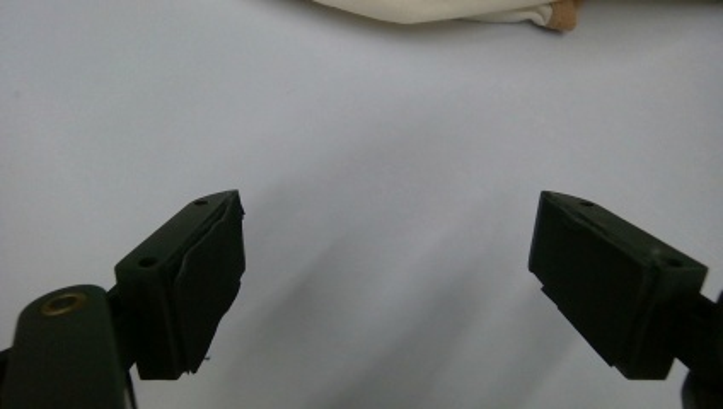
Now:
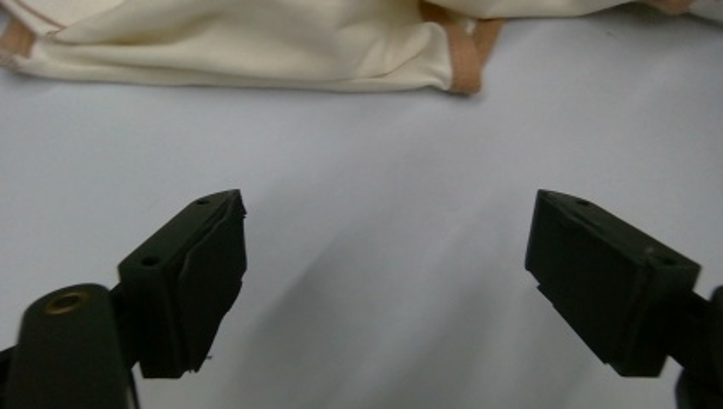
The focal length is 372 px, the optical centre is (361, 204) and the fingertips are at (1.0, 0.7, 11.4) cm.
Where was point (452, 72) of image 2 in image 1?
[552, 9]
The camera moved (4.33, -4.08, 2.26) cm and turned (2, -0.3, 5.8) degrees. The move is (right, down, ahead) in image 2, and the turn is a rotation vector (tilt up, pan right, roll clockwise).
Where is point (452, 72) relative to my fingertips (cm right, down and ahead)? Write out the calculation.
In image 1: (552, 9)
Lens distortion: small
With the camera's turn undone = (552, 9) rotated by (-2, 0.3, -5.8) degrees = (531, 7)
Parallax in x = 531 - 452 = 79 px
Pixels from centre = 531 - 361 = 170 px
Depth = (focal length * move right - pixels from centre * move ahead) / parallax = (372 * 4.33 - 170 * 2.26) / 79 = (1610.76 - 384.2) / 79 = 1226.56 / 79 = 15.5 cm
Right of the camera = (x - centre x) * depth / focal length = (452 - 361) * 15.5 / 372 = 3.8 cm
Down from the camera = (y - centre y) * depth / focal length = (72 - 204) * 15.5 / 372 = -5.5 cm
From the fingertips = (right, down, depth) - fingertips = (3.8, -5.5, 15.5) - (1.0, 0.7, 11.4) = (2.8, -6.2, 4.1) cm
Would closing now pinch that exact spot? no
